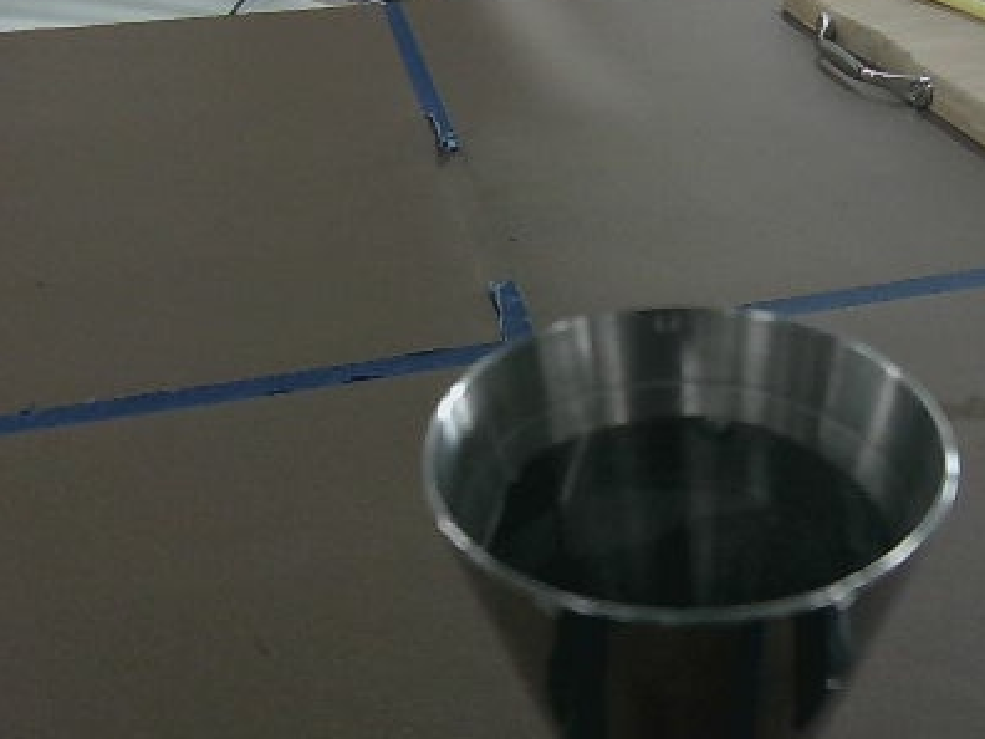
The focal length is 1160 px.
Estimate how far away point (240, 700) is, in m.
0.229
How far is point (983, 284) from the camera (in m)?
0.376
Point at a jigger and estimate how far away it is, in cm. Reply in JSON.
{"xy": [690, 503], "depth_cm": 13.6}
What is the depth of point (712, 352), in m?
0.129
